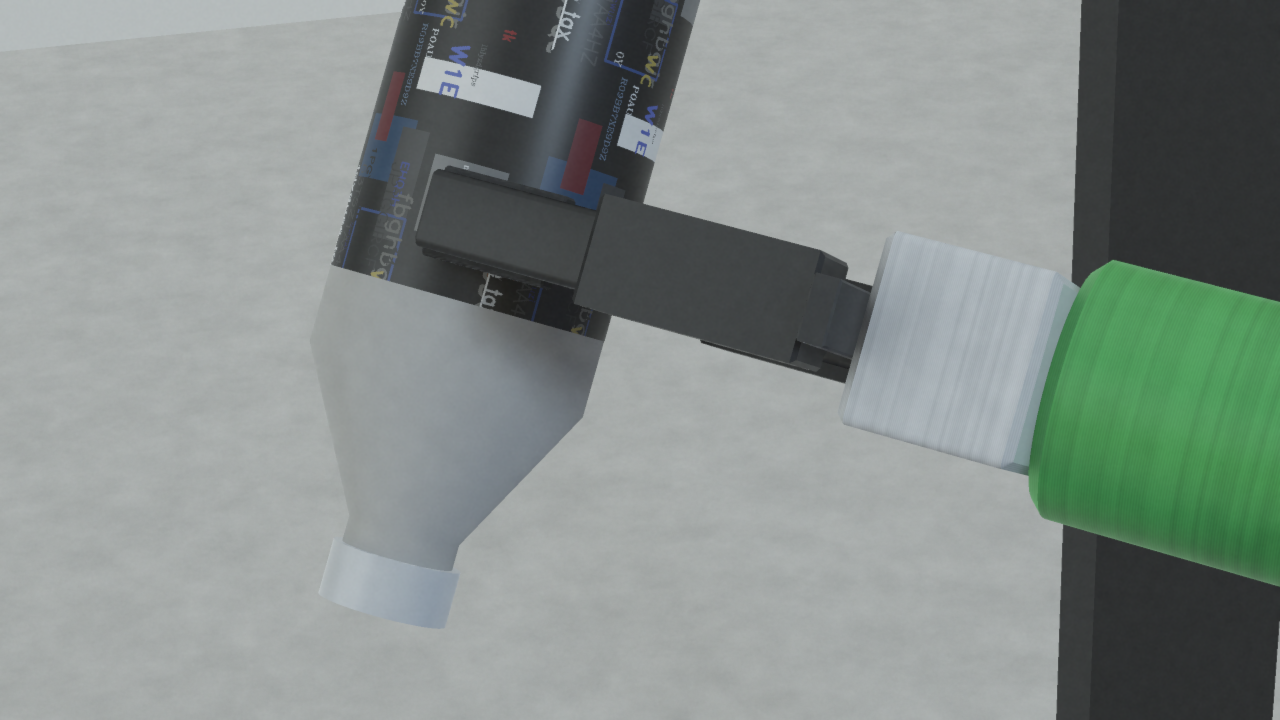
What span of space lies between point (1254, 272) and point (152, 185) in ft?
8.385

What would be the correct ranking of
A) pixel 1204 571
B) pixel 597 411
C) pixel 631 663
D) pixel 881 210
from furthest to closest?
pixel 881 210
pixel 597 411
pixel 631 663
pixel 1204 571

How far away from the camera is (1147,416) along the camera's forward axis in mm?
540

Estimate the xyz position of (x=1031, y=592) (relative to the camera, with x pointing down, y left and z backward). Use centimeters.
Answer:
(22.8, -38.3, -265.2)

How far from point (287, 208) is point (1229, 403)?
3.214 m

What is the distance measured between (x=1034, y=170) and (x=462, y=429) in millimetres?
3199

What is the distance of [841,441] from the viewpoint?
2973 mm

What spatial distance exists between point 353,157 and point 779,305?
11.047 ft

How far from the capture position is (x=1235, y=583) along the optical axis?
5.002ft

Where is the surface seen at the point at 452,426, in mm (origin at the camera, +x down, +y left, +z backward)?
(15, 41, -591)

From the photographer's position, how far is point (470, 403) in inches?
23.17

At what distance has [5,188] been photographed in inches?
149.39

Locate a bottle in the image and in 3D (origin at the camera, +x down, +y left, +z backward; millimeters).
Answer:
(454, 337), at (-5, 40, -586)

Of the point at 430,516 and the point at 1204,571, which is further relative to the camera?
the point at 1204,571

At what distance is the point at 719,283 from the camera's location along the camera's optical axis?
0.541m

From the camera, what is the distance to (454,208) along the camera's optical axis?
22.54 inches

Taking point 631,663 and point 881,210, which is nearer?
point 631,663

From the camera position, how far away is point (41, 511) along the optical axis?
2.882 m
